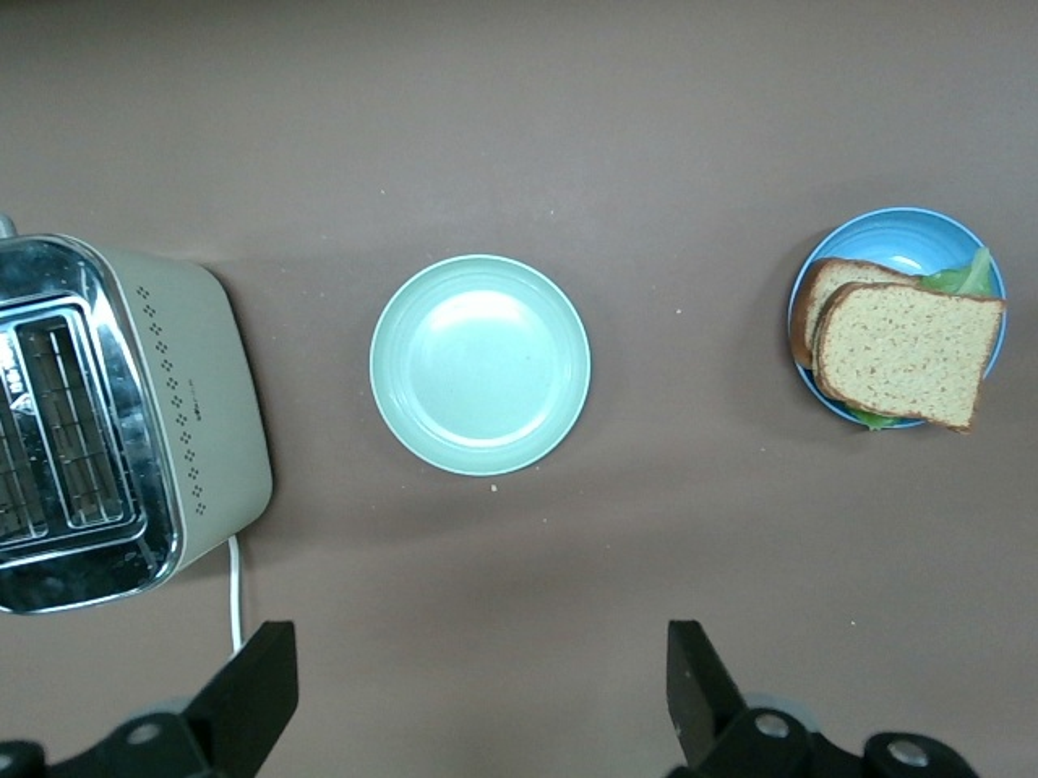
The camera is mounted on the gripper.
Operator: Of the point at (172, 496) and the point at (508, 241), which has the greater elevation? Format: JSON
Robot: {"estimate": "point at (172, 496)"}
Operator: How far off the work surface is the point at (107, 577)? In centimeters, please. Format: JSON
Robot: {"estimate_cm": 18.1}
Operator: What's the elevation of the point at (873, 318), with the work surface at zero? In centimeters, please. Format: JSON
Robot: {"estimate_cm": 6.7}
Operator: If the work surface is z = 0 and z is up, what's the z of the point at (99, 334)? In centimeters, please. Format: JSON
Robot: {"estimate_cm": 18.2}
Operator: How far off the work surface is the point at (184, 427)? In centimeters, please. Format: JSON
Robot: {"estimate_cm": 14.5}
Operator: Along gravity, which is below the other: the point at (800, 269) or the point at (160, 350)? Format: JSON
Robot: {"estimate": "point at (800, 269)"}
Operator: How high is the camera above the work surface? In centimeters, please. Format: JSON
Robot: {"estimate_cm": 58.8}
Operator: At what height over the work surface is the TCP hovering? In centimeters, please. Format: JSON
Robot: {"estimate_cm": 43.1}
